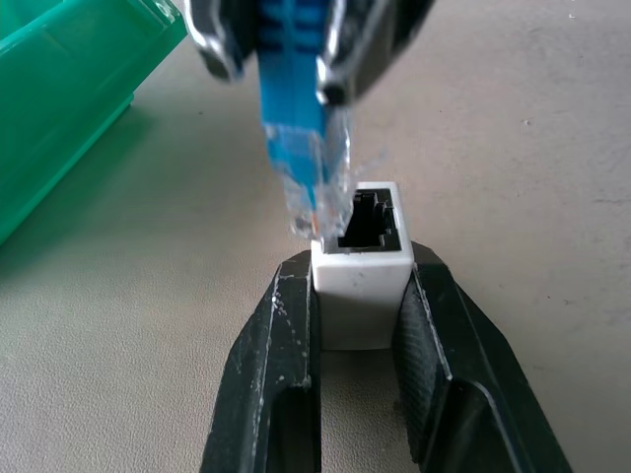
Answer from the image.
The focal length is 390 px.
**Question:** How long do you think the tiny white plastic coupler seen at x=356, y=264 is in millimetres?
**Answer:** 36 mm.

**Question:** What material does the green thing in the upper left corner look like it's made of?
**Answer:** Shiny green plastic

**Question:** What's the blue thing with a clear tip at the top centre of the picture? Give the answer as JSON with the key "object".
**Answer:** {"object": "network cable plug"}

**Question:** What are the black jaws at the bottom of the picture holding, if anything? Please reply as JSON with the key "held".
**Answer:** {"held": "small white block with a socket opening in its top"}

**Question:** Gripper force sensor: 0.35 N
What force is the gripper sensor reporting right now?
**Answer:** 0.35 N

